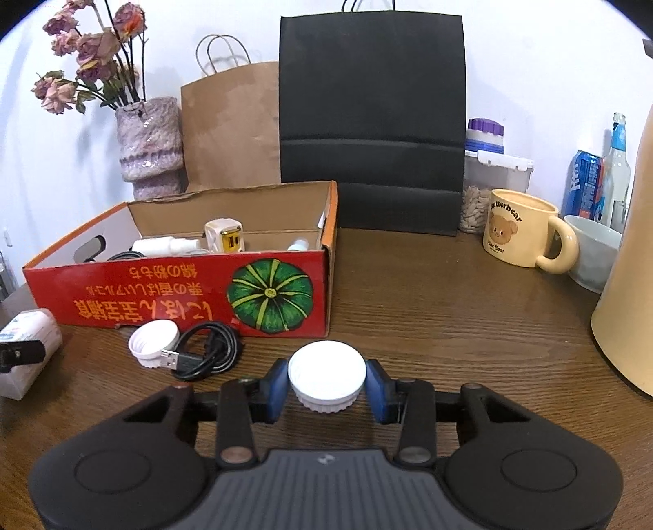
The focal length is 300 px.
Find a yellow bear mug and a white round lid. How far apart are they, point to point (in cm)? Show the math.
Yellow bear mug: at (522, 225), depth ≈ 29.2 cm
White round lid: at (327, 370), depth ≈ 13.0 cm
Offset in the image plane ≈ 25.1 cm
Depth offset = 29.2 − 13.0 = 16.2 cm
Straight-line distance = √(offset in the image plane² + depth offset²) = √(25.1² + 16.2²) = 29.9 cm
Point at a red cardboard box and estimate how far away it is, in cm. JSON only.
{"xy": [266, 289], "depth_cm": 19.5}
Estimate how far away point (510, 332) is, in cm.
21.7
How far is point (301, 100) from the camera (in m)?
0.348
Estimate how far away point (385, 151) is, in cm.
36.1
